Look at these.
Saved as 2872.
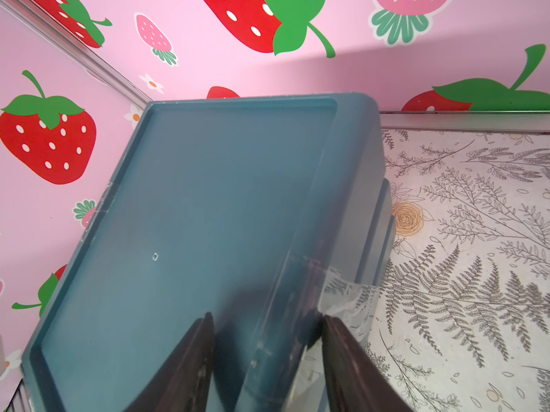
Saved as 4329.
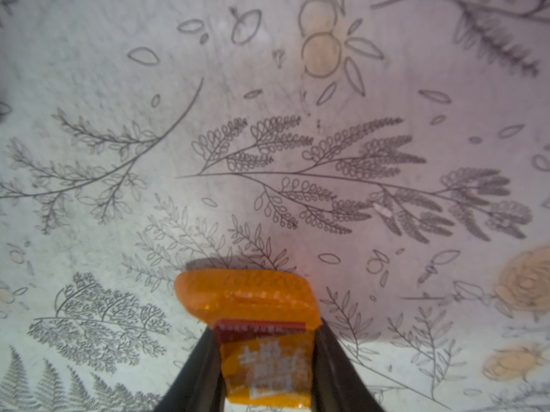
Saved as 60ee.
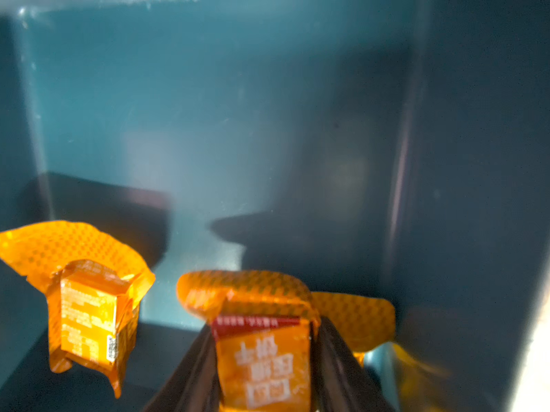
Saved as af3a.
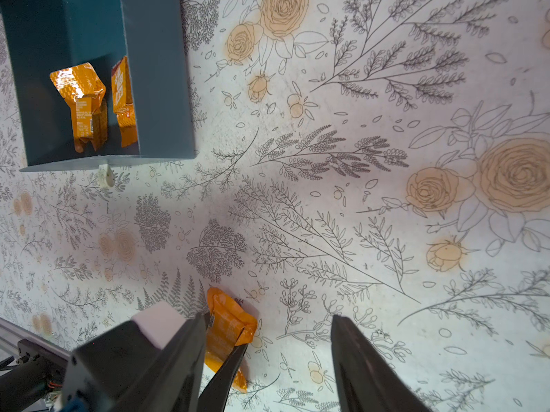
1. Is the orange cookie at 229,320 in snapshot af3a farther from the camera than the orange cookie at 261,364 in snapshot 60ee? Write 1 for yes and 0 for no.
1
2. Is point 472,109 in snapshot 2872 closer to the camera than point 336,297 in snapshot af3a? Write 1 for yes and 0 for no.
0
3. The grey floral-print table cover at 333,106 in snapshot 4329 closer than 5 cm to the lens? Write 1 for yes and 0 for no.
0
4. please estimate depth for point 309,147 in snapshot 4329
7.3 cm.
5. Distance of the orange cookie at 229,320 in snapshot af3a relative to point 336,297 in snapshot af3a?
9.3 cm.
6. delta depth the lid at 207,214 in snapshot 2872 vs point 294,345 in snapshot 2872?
4.5 cm.
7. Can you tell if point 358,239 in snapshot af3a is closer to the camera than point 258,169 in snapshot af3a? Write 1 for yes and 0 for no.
1
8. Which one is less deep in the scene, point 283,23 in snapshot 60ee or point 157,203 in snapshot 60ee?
Point 283,23 in snapshot 60ee.
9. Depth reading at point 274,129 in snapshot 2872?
12.4 cm.
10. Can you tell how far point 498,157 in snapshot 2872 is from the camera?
26.0 cm.
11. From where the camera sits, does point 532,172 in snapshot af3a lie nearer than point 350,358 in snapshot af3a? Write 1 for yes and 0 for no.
0
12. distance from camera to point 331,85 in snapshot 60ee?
9.8 cm.
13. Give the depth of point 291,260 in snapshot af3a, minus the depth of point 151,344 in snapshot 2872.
8.0 cm.
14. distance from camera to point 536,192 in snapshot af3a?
13.3 cm.
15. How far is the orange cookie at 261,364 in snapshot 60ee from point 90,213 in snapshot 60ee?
11.6 cm.
